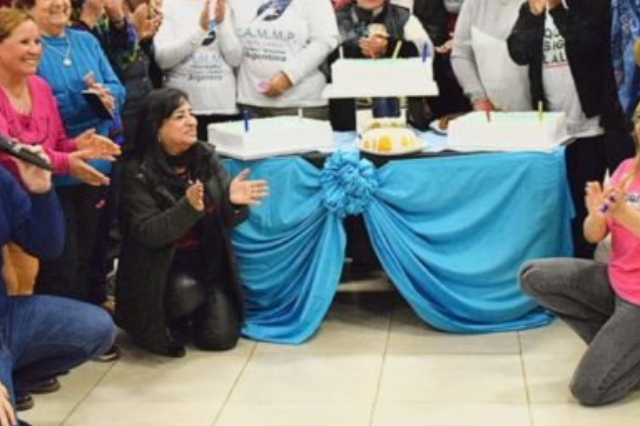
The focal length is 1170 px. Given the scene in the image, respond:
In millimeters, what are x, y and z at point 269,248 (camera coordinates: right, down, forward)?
(-191, 134, 4443)

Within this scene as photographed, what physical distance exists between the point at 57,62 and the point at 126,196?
1.74ft

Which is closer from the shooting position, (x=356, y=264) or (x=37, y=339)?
(x=37, y=339)

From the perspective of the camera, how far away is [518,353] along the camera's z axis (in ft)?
13.5

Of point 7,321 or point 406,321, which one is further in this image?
point 406,321

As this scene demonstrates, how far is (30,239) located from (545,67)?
207cm

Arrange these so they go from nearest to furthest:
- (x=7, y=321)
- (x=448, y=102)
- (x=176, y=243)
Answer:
1. (x=7, y=321)
2. (x=176, y=243)
3. (x=448, y=102)

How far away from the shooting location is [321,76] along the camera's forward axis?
4783 millimetres

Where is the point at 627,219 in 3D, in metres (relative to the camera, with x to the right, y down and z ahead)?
(0.95, 0.02, 3.58)

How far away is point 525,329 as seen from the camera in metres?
4.37

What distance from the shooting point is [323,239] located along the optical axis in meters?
4.37

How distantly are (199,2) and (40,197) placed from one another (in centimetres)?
147

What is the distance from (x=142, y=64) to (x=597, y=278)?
1.96m

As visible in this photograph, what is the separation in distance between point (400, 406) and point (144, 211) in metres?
1.19

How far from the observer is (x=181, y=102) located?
4.20 metres

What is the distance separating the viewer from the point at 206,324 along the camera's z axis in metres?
4.30

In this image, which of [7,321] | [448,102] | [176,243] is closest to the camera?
[7,321]

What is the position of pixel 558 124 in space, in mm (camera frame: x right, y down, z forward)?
(898, -333, 4377)

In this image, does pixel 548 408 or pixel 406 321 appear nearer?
pixel 548 408

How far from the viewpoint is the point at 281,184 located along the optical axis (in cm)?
435

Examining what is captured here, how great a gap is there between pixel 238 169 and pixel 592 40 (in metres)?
1.41

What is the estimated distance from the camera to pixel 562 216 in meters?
4.34

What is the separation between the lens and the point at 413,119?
4930 millimetres
